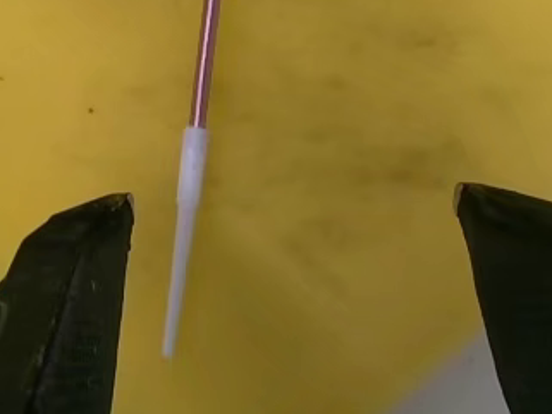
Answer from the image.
**Question:** Please tell me the depth of the loose candle @ (208, 57) as seen from the camera.
A) 28.6 cm B) 18.6 cm C) 44.2 cm D) 12.0 cm
**Answer:** D

**Question:** Please tell me the depth of the point at (466, 231) as seen from the camera.
A) 11.1 cm B) 24.1 cm
**Answer:** A

**Question:** Please tell me the depth of the point at (334, 253) as seen from the camera.
A) 7.8 cm B) 4.7 cm C) 13.2 cm D) 2.8 cm
**Answer:** C

**Question:** Please tell me the depth of the point at (288, 234) as seen from the camera.
A) 13.0 cm B) 28.5 cm
**Answer:** A

